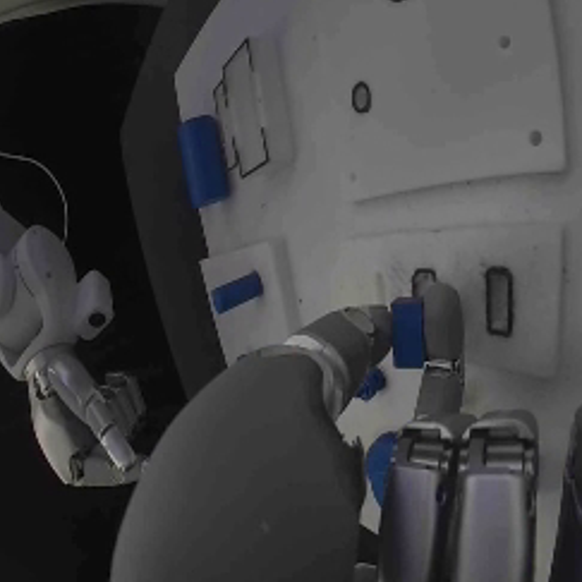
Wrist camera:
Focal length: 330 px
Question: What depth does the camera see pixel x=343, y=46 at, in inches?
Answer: 5.9

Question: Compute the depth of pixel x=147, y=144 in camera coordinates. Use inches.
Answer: 19.2

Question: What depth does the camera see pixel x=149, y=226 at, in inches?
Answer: 22.4

